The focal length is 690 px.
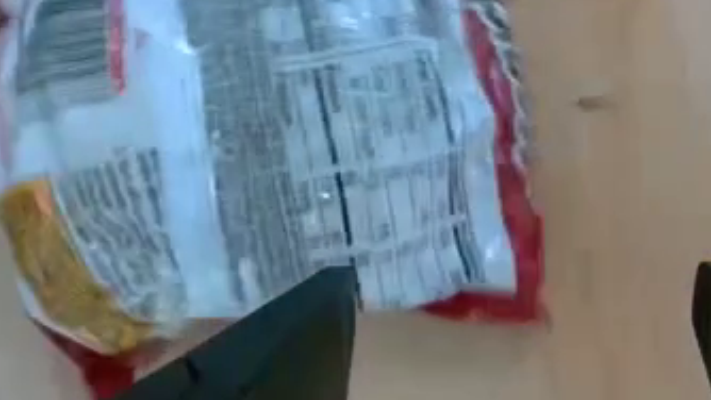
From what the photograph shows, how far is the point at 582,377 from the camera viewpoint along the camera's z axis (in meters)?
0.142

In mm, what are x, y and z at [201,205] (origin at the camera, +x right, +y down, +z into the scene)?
(-27, 1, 133)

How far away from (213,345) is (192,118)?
0.197 feet

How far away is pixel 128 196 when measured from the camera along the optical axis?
0.135 metres

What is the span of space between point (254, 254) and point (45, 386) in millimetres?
85

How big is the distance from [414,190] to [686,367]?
0.068 meters

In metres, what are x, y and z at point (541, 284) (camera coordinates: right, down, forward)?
(0.039, 0.018, 0.143)

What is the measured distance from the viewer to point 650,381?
0.452 feet

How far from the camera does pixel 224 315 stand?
0.137 metres

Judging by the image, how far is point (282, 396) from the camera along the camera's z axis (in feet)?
0.257

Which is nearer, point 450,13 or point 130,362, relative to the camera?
point 450,13

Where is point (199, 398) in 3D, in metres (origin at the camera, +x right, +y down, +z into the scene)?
(-0.014, 0.019, 0.069)

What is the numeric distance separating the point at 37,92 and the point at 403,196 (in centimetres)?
6.9

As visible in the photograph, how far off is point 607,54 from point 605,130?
16mm

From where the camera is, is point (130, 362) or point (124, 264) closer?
point (124, 264)

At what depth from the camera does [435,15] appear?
12.9 cm

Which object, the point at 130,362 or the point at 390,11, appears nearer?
the point at 390,11

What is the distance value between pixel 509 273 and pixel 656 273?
0.106ft

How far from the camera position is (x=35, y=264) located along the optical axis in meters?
0.143

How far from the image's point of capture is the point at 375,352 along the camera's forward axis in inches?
6.21

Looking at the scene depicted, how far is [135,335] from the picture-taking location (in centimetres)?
14.4
